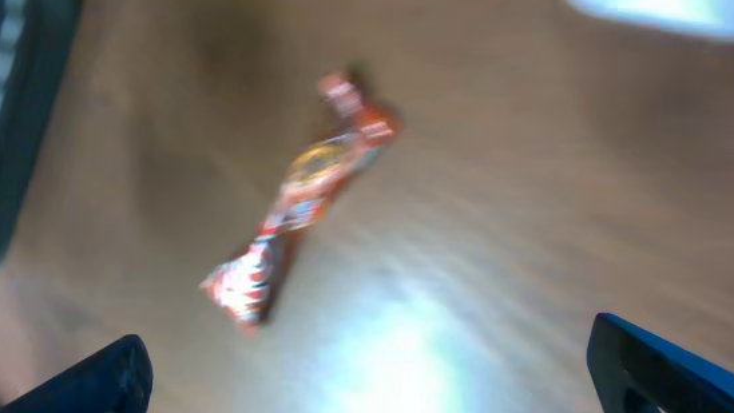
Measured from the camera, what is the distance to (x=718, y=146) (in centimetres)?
19.0

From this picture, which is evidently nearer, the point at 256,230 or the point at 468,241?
the point at 468,241

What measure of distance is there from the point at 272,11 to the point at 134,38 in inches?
5.74

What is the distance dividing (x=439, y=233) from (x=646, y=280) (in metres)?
0.101

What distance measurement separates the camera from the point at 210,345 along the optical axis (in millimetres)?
330

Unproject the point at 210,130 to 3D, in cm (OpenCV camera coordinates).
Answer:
(-11.7, -5.7, 32.2)

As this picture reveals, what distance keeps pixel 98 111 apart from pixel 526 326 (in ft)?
1.273

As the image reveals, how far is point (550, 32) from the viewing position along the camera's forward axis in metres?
0.218

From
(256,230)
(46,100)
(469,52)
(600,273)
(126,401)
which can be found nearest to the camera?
(126,401)

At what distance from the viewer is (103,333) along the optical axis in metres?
0.390

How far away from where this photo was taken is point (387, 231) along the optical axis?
0.261 m

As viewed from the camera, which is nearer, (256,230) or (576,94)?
(576,94)

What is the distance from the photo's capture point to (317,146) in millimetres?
256

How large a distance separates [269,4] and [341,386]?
260mm

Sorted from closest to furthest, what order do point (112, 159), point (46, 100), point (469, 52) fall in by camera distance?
1. point (469, 52)
2. point (112, 159)
3. point (46, 100)

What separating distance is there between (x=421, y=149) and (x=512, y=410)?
15.0 centimetres

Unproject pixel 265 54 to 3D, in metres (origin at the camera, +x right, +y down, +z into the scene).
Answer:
(-0.070, -0.105, 0.297)

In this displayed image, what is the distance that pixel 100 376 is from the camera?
7.6 cm

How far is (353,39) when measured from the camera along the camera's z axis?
266mm

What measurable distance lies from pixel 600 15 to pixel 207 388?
35.4 cm

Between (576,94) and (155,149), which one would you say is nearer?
(576,94)

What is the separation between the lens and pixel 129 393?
84mm

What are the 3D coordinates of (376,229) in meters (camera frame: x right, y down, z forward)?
(0.006, 0.014, 0.264)
